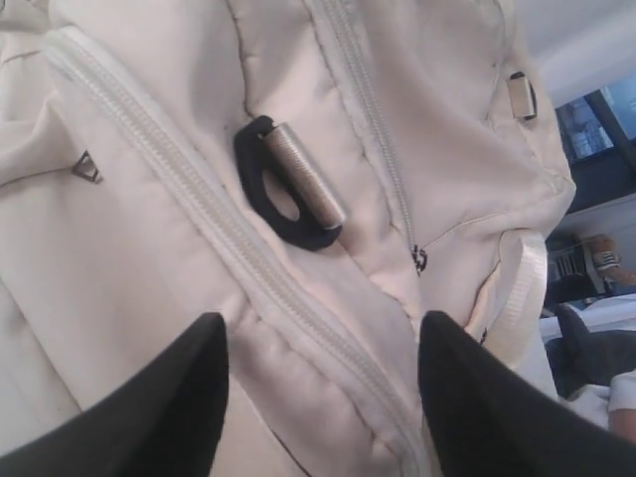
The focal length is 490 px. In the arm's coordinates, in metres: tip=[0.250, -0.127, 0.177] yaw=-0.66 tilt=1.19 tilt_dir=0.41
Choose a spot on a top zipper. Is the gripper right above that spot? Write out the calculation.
Top zipper: pixel (177, 164)
Where the gripper would land: (20, 433)
Error right in the image ≈ -0.035 m, ignoring height (the point only appears right of the landing spot because of the viewpoint)
Error up in the image ≈ 0.047 m
Image right, in the arm's axes = (cos(yaw), sin(yaw)) = (cos(-0.66), sin(-0.66)) = (0.790, -0.613)
Image up, in the arm's axes = (-sin(yaw), cos(yaw)) = (0.613, 0.790)
Move = error right * image right + error up * image up = -0.035 * (0.790, -0.613) + 0.047 * (0.613, 0.790) = (0.001, 0.059) m
New position = tip + move = (0.250, -0.127) + (0.001, 0.059) = (0.251, -0.068) m
Length of the move = sqrt(0.001^2 + 0.059^2) = 0.059 m
Lined up (within 0.02 m)? 0.059 >= 0.02, so no
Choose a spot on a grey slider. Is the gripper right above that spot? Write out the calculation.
Grey slider: pixel (305, 174)
Where the gripper would land: (20, 433)
Error right in the image ≈ 0.008 m
Error up in the image ≈ 0.066 m
Image right, in the arm's axes = (cos(yaw), sin(yaw)) = (cos(-0.66), sin(-0.66)) = (0.790, -0.613)
Image up, in the arm's axes = (-sin(yaw), cos(yaw)) = (0.613, 0.790)
Move = error right * image right + error up * image up = 0.008 * (0.790, -0.613) + 0.066 * (0.613, 0.790) = (0.047, 0.047) m
New position = tip + move = (0.250, -0.127) + (0.047, 0.047) = (0.297, -0.080) m
Length of the move = sqrt(0.047^2 + 0.047^2) = 0.066 m
Lined up (within 0.02 m)? 0.066 >= 0.02, so no
